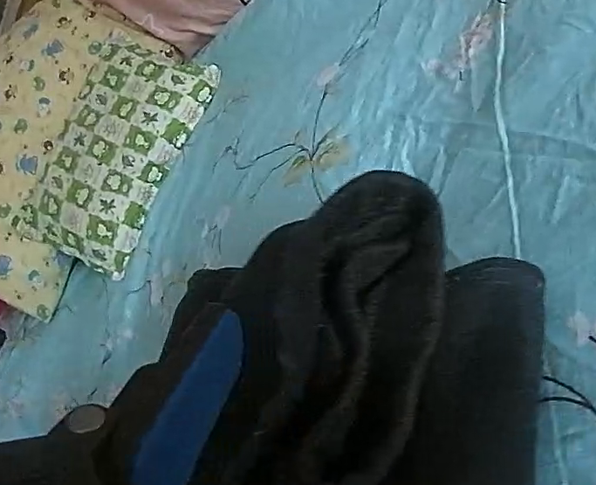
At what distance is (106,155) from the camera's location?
0.748 m

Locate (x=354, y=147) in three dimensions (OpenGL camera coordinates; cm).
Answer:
(4.2, 7.1, -39.4)

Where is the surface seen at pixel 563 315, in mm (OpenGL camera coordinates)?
(93, -28, -175)

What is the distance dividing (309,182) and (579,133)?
0.790 feet

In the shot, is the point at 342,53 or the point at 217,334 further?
the point at 342,53

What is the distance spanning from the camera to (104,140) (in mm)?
753

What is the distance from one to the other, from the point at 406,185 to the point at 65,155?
0.727 m

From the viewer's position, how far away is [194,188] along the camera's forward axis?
64.0 centimetres

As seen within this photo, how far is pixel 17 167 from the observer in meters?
0.786

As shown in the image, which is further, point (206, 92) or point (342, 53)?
point (206, 92)

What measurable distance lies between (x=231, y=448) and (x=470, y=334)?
3.08 inches

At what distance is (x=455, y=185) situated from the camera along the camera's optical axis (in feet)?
0.908

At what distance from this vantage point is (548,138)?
0.227 metres

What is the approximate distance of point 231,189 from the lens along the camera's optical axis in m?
0.543

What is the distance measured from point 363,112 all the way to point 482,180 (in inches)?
6.94

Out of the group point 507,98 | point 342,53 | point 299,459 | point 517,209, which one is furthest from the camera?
point 342,53

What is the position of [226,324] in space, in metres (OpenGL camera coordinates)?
(-0.015, -0.017, -0.112)

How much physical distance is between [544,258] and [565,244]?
0.035ft

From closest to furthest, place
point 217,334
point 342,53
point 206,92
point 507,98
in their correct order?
point 217,334, point 507,98, point 342,53, point 206,92

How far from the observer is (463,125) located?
11.74 inches

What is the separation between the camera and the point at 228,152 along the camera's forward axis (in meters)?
0.605

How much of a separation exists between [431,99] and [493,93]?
0.068 metres

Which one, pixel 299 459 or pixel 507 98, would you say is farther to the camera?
pixel 507 98
